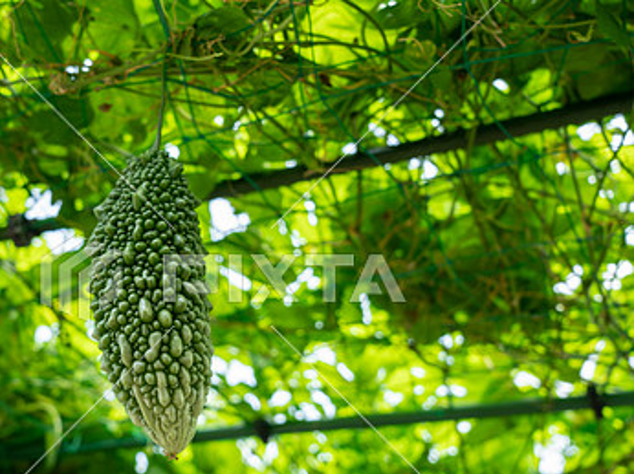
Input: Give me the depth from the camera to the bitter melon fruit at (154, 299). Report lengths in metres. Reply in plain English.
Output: Maybe 0.819 m.
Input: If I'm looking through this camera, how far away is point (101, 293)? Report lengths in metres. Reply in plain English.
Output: Approximately 0.848 m.
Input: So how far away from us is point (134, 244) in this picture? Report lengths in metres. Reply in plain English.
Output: Somewhere near 0.847 m.
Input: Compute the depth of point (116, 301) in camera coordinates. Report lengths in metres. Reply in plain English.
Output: The camera is 0.830 m from point (116, 301).
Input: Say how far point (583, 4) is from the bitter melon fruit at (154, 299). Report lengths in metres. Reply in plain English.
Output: The distance is about 0.529 m.
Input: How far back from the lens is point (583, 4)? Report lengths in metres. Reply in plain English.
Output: Roughly 1.079 m.
